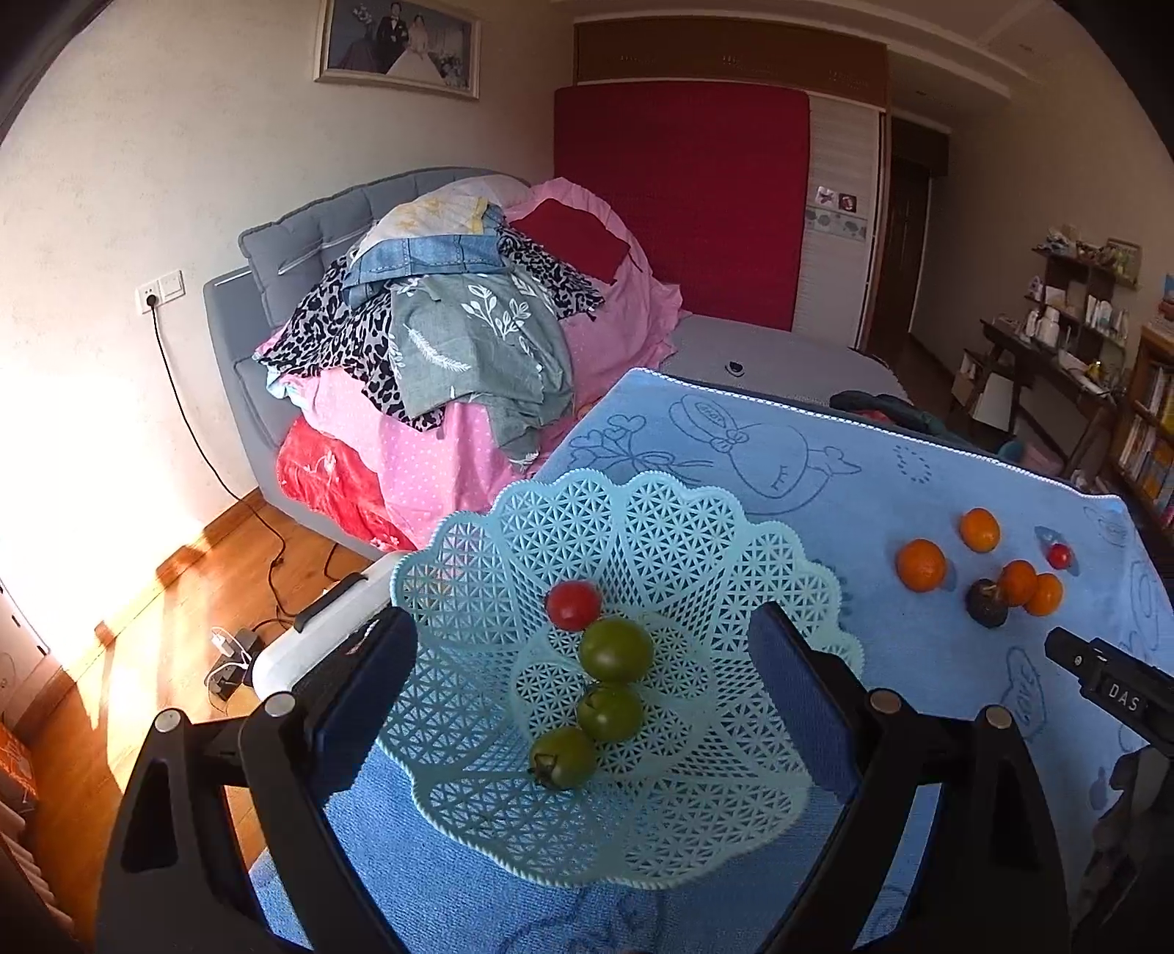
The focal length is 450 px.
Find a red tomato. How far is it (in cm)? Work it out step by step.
Location: (572, 604)
Endpoints: (545, 605), (601, 605)
Apparent size = 601 - 545 = 56 px
Real size ≈ 2.9 cm
Distance = focal length · real size / apparent size = 450 · 2.9 / 56 = 23.3 cm
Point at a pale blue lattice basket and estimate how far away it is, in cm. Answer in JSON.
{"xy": [711, 780], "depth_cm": 15.8}
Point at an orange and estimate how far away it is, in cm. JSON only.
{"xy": [919, 561], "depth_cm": 24.4}
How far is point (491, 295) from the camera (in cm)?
87.6
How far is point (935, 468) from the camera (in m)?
0.38
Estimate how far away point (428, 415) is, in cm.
85.3
